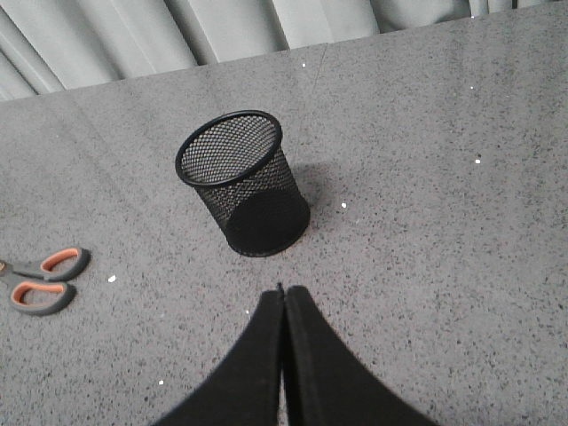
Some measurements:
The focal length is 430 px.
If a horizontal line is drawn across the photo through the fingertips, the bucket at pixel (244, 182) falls above it.
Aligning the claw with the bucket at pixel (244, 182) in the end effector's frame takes 1.1 inches left and 1.0 inches down.
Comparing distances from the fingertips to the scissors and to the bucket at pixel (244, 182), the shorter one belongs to the bucket.
